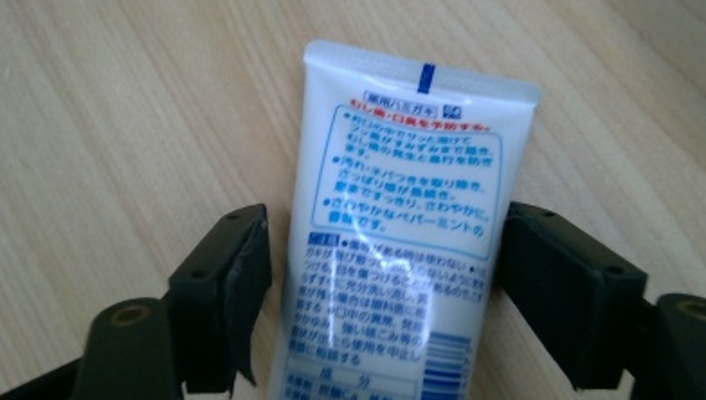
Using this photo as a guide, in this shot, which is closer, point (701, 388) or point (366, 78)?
point (701, 388)

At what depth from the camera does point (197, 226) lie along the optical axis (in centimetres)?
10.7

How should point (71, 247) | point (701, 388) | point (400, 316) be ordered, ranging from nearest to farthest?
point (701, 388), point (400, 316), point (71, 247)

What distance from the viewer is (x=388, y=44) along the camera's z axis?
0.11 m

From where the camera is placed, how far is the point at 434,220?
0.09 metres

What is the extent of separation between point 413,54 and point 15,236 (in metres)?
0.12

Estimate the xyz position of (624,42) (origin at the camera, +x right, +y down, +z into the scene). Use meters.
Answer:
(0.078, -0.045, 0.112)

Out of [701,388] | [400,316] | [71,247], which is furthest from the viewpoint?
[71,247]

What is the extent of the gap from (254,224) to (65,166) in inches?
2.66

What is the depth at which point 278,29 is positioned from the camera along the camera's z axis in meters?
0.11

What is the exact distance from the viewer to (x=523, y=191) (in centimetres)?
10.8

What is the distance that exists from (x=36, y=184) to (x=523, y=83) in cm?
13.5

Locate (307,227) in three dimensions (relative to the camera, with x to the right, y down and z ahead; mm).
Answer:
(-10, 6, 86)

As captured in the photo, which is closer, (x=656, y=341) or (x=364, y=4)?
(x=656, y=341)

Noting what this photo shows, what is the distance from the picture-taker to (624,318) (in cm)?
6.3

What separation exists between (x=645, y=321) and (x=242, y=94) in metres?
0.10

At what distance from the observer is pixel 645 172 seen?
0.355ft

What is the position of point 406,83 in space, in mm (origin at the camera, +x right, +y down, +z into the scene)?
(13, -29, 99)

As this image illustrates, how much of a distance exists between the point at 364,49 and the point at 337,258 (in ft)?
0.21

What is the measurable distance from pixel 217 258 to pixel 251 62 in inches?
2.60

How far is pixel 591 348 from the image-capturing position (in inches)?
2.56

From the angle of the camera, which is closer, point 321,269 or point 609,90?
point 321,269

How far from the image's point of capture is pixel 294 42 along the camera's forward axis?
0.11 metres
